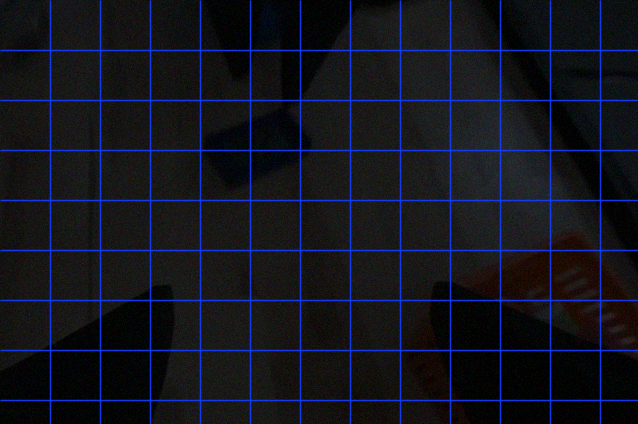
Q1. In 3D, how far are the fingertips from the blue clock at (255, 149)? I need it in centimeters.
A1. 19.4 cm

